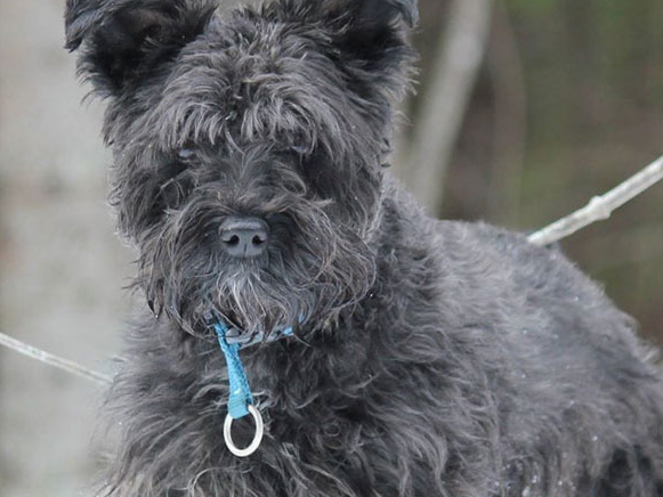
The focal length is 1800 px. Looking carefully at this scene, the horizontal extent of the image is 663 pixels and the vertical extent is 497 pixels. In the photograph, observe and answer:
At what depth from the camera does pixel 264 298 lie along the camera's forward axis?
3846mm

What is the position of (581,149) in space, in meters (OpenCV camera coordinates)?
(2.30, -0.91, 16.63)

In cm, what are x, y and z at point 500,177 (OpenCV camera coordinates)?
(150, -63, 1605)

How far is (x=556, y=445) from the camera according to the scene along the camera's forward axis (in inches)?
188

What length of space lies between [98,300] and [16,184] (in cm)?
71

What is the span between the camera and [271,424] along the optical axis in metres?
3.99

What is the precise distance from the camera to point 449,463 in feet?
13.3

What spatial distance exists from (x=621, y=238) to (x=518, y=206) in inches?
40.7

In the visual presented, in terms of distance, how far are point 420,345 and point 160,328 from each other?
0.60 meters

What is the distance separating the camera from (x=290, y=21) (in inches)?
168

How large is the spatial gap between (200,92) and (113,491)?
37.5 inches

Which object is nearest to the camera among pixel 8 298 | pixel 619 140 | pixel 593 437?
pixel 593 437

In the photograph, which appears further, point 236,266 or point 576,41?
point 576,41

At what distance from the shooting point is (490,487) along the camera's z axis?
4.20 m

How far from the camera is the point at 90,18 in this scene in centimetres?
418

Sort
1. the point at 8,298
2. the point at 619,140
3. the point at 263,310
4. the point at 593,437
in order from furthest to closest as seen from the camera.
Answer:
1. the point at 619,140
2. the point at 8,298
3. the point at 593,437
4. the point at 263,310

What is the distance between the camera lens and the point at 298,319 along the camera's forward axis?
3.91 m

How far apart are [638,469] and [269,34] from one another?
1824 mm

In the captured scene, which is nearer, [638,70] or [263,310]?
[263,310]

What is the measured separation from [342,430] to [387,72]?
2.95ft

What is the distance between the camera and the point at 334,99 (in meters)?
4.14

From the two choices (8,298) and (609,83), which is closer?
(8,298)

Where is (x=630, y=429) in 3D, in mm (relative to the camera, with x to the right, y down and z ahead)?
(857, 519, 5157)
